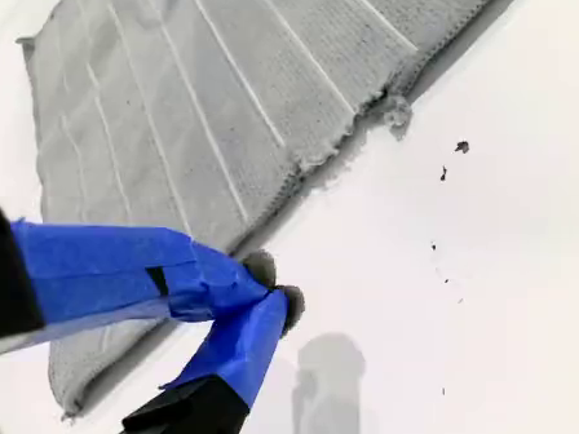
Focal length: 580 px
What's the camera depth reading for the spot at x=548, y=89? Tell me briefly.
Maybe 14.9 cm.
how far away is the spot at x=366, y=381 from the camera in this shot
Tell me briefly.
It's about 15.1 cm away.
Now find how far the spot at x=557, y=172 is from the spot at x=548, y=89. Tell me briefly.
About 2.4 cm apart.
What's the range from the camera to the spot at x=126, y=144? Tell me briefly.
Close to 28.4 cm.
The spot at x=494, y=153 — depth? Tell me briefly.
Roughly 15.2 cm.
